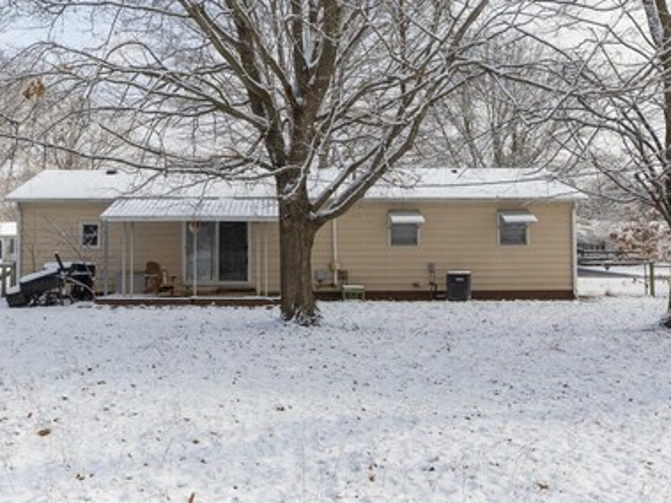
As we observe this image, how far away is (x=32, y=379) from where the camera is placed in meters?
7.90

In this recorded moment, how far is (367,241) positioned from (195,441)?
1375cm

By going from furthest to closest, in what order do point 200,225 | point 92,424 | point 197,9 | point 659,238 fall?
point 659,238, point 200,225, point 197,9, point 92,424

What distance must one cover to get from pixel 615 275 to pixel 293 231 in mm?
23062

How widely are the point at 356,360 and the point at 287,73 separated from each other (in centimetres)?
521

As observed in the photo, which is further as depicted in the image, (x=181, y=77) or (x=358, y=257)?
(x=358, y=257)

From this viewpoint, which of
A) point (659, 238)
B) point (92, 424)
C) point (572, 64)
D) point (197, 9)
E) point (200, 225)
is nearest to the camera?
point (92, 424)

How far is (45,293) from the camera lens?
17167mm

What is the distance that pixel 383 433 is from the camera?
621cm

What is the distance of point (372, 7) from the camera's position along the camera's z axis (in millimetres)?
10465

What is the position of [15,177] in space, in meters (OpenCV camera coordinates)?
(-13.40, -3.07, 30.42)

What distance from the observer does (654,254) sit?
3326 cm

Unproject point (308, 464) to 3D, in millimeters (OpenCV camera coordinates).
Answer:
(-197, 1539, 5459)

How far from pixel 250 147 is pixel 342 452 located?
8210mm

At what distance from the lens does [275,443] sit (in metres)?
5.89

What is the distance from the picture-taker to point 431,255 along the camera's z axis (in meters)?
19.6

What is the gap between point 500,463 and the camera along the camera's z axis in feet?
18.3

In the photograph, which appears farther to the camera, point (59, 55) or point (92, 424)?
point (59, 55)

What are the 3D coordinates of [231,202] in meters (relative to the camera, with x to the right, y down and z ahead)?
(-2.72, -1.27, 19.18)

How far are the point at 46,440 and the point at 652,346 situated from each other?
27.3 ft

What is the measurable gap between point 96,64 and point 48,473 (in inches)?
274

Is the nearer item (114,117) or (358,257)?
(114,117)

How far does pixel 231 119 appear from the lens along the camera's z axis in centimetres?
1343
